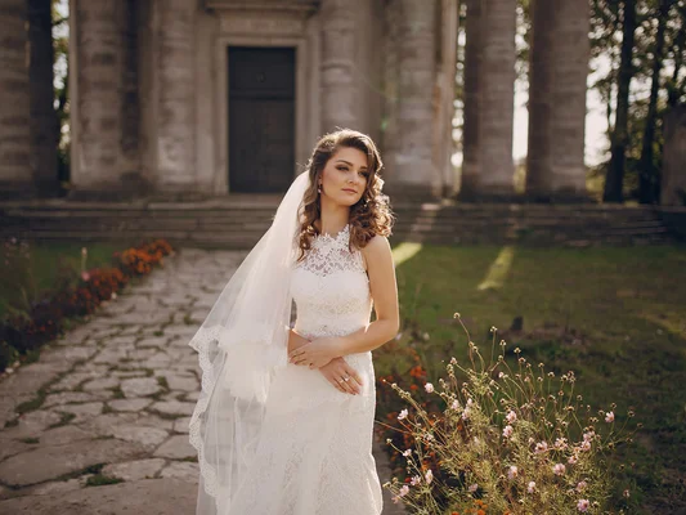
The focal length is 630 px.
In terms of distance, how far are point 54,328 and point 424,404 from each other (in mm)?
4666

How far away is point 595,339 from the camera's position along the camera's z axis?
682cm

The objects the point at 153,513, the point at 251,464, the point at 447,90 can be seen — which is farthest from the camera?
the point at 447,90

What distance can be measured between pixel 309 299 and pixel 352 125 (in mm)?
13147

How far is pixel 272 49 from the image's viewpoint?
1708cm

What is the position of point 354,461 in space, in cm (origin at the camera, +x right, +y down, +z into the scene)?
(5, 89, 275)

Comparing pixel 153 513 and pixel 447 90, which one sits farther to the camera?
pixel 447 90

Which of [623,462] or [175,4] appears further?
[175,4]

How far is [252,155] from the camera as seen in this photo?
684 inches

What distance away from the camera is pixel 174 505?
3.63 meters

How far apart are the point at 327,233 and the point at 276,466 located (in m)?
1.04

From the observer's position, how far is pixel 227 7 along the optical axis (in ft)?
53.4

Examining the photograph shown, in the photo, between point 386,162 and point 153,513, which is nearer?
point 153,513

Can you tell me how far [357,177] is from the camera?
2793mm

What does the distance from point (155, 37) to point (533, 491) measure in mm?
16612

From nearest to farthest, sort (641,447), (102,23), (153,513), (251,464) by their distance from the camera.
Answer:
1. (251,464)
2. (153,513)
3. (641,447)
4. (102,23)

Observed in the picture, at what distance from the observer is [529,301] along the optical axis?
8.76 meters

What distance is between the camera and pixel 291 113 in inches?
675

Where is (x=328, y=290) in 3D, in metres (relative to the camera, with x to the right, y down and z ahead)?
(-0.06, 0.14, 2.77)

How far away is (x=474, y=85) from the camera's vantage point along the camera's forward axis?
18.5 m

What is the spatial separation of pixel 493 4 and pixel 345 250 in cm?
1512

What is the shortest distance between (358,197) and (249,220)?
11083mm

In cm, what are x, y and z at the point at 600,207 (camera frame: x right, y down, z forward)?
(622, -120, 1527)
